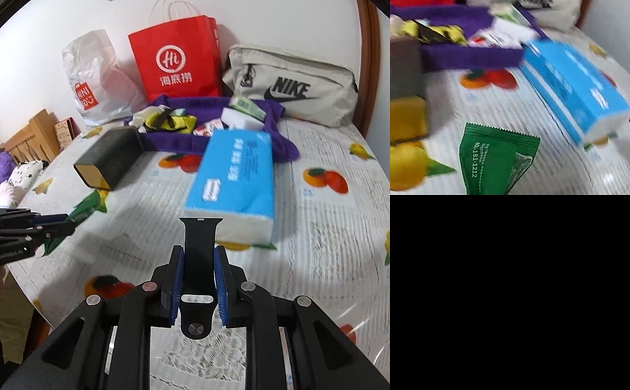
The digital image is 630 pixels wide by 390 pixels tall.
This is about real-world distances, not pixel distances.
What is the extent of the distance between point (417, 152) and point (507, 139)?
0.336 ft

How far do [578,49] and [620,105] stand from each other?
28.6 cm

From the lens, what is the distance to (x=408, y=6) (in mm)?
391

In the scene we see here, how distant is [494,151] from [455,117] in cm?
11.1

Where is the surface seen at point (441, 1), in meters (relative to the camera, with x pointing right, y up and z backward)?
(-0.148, 0.236, -0.433)

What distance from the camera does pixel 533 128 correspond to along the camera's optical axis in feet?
0.80

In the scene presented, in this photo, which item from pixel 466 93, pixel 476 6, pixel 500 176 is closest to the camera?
pixel 500 176

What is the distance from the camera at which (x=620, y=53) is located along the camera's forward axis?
65.1cm

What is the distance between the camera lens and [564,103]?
0.25 meters

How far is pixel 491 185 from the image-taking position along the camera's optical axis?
113 millimetres

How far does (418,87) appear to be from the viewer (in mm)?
162

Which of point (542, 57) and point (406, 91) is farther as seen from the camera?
point (542, 57)

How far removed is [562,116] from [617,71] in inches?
12.53

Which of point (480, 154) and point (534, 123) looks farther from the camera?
point (534, 123)

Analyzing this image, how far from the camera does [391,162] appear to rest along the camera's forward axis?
16.4 centimetres

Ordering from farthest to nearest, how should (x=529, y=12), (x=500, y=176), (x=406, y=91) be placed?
1. (x=529, y=12)
2. (x=406, y=91)
3. (x=500, y=176)

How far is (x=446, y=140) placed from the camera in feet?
0.66

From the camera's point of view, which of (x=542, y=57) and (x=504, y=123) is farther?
(x=542, y=57)

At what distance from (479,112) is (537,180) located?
104 millimetres

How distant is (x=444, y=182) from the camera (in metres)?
0.17

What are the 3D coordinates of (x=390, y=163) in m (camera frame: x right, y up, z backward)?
(-0.113, -0.058, -0.163)

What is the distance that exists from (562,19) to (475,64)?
35.6cm

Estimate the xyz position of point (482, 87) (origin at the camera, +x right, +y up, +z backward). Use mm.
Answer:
(-36, 13, -279)
